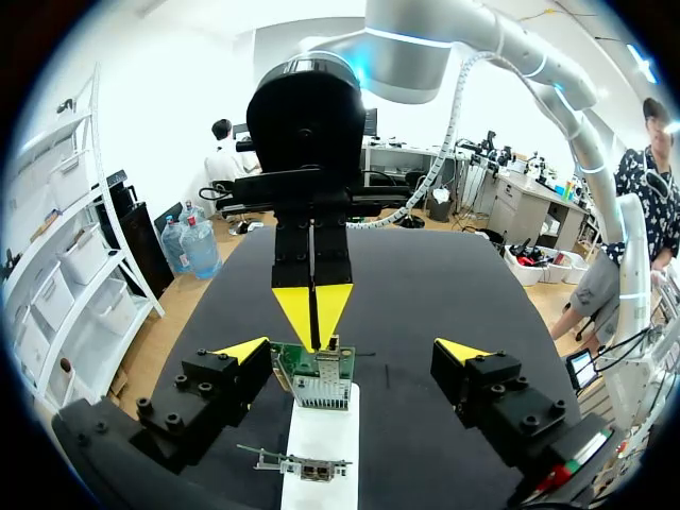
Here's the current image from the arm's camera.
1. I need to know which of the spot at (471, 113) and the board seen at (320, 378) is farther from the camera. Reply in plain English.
Of the spot at (471, 113) and the board seen at (320, 378), the one sitting further away is the spot at (471, 113).
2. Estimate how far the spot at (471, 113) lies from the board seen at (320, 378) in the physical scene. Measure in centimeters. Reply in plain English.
From the board seen at (320, 378) to the spot at (471, 113) it is 317.1 centimetres.
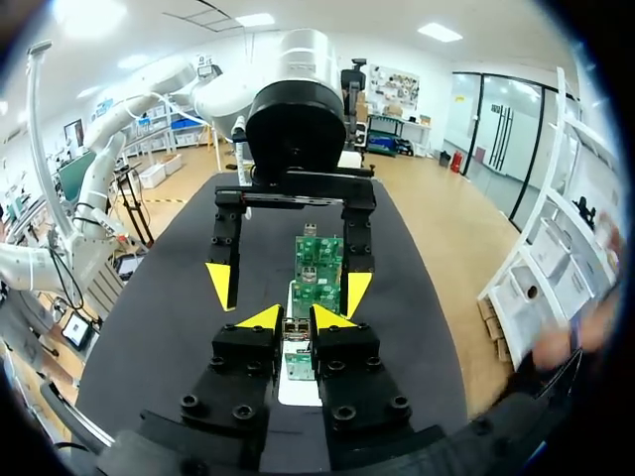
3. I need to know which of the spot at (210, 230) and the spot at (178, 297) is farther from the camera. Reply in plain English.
Of the spot at (210, 230) and the spot at (178, 297), the one sitting further away is the spot at (210, 230).
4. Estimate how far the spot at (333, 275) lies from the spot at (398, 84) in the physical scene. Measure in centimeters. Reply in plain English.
From the spot at (398, 84) to the spot at (333, 275) it is 459.7 centimetres.
